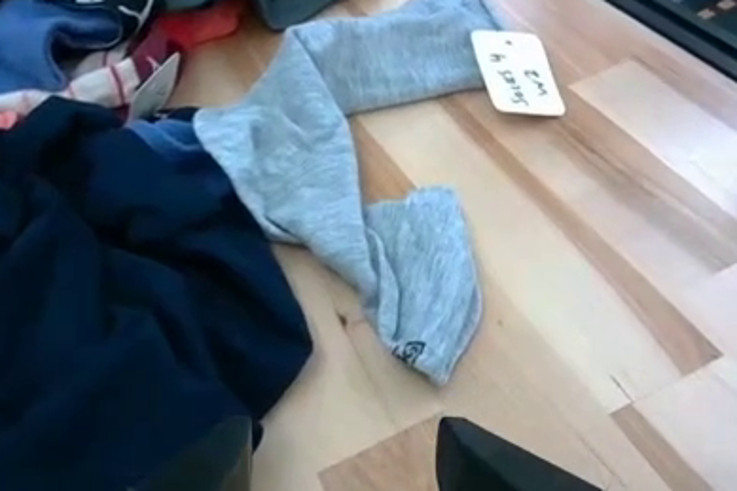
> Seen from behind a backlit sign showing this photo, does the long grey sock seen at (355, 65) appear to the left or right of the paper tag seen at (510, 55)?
right
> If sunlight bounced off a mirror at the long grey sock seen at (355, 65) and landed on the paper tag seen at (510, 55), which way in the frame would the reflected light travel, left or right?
right
